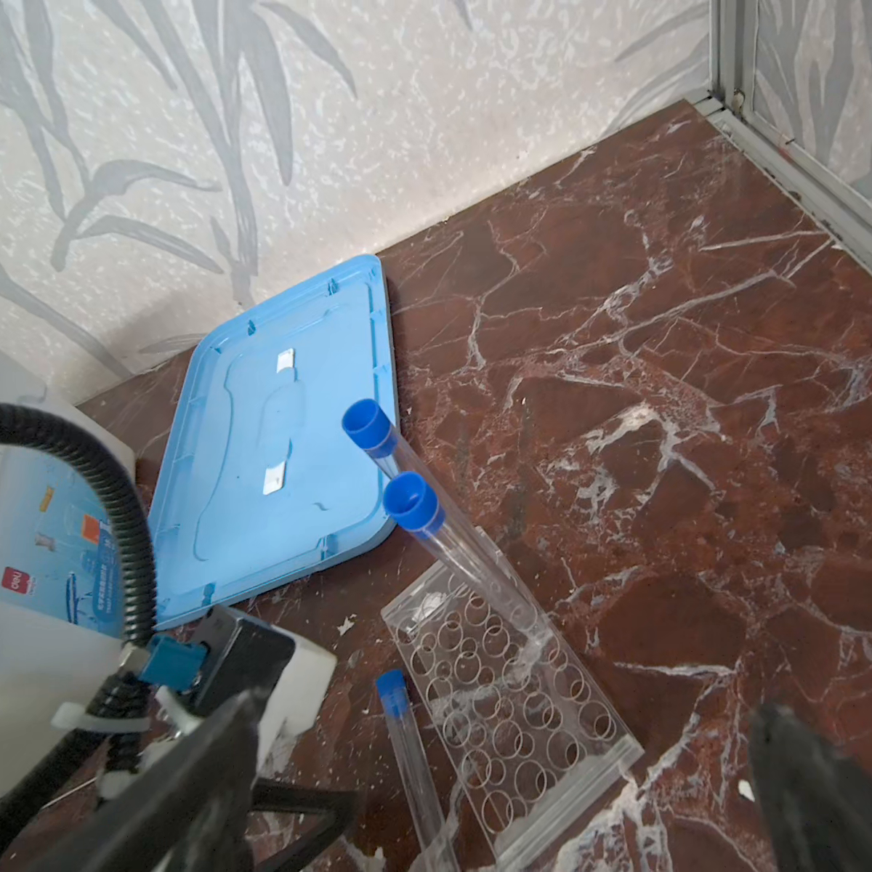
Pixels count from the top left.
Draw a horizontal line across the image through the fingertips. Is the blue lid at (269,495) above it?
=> yes
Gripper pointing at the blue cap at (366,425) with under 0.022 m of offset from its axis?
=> no
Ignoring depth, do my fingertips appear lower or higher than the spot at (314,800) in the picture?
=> higher
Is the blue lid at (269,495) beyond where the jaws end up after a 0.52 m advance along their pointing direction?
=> no
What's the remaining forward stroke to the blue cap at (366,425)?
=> 0.105 m
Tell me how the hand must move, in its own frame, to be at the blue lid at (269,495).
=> 0.187 m to the left, 0.139 m down and 0.291 m forward
